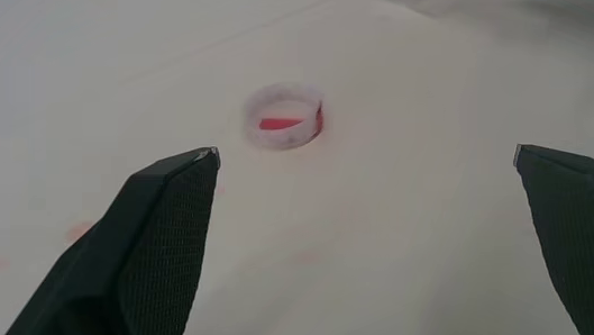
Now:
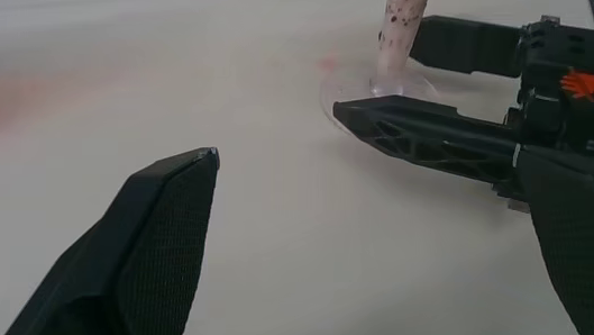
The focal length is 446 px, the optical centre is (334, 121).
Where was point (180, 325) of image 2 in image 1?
on the gripper
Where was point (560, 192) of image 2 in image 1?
on the gripper
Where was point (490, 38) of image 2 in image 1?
moved
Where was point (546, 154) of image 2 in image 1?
on the gripper
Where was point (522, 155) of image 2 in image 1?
on the gripper
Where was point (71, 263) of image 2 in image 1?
on the gripper
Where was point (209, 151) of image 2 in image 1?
on the gripper
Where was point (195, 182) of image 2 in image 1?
on the gripper
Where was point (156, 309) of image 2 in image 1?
on the gripper
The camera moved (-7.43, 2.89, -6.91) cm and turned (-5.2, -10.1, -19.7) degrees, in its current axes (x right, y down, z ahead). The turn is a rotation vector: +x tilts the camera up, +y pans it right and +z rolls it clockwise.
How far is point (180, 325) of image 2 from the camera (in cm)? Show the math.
Match in image 1: it moves with the camera, so can't triangulate
Estimated depth: about 7.7 cm
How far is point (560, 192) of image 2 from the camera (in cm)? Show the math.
Match in image 1: it moves with the camera, so can't triangulate
Estimated depth: about 8.4 cm
